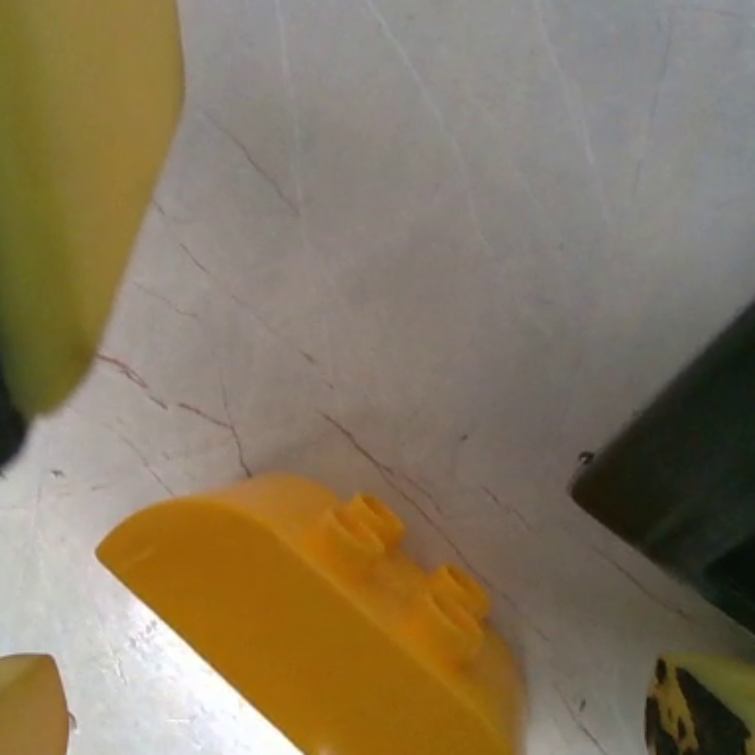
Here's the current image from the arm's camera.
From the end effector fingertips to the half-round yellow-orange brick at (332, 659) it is 6mm.
